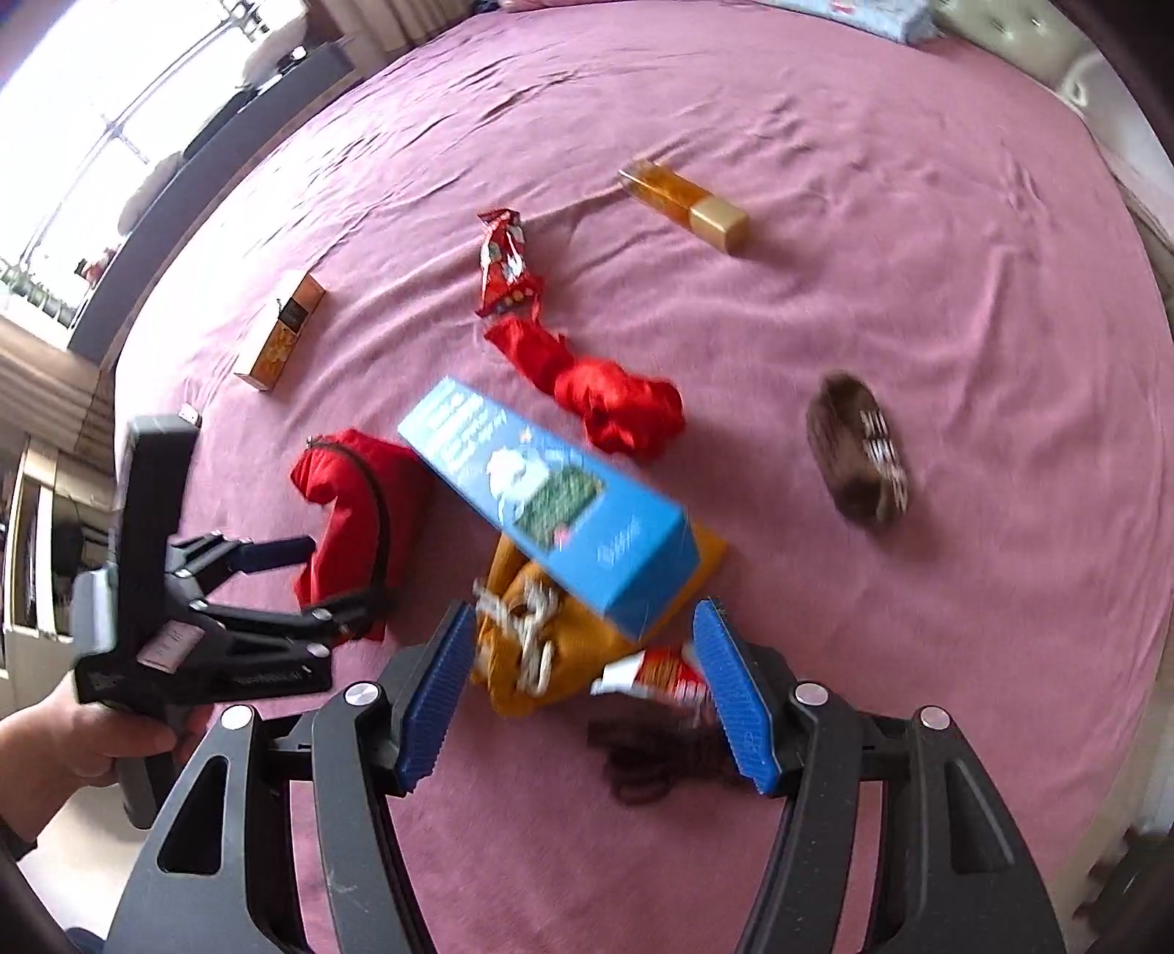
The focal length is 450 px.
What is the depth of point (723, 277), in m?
0.280
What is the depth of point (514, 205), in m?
0.356
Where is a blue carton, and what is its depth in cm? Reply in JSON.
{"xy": [617, 544], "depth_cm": 15.7}
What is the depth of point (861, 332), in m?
0.242
